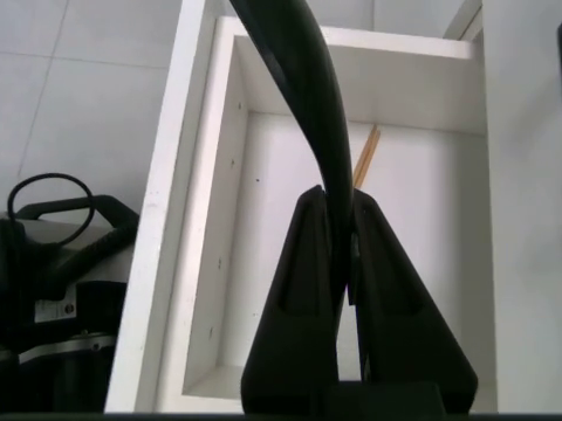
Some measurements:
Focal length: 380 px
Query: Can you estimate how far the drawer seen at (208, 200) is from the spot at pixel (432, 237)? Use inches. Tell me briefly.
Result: 9.7 inches
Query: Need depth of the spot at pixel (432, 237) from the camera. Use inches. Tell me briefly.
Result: Roughly 15.8 inches.
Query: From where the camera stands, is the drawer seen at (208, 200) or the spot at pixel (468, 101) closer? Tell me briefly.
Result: The drawer seen at (208, 200) is the nearer one.
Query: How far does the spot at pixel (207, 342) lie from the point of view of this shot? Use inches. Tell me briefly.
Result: 13.4 inches or so.
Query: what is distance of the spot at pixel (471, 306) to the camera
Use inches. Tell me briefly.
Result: The camera is 15.1 inches from the spot at pixel (471, 306).
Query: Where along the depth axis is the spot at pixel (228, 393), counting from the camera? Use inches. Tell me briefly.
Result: 11.4 inches.
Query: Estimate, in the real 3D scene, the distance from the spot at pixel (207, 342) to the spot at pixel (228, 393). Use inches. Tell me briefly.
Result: They're about 2.4 inches apart.
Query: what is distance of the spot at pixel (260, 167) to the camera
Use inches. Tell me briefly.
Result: Close to 17.3 inches.
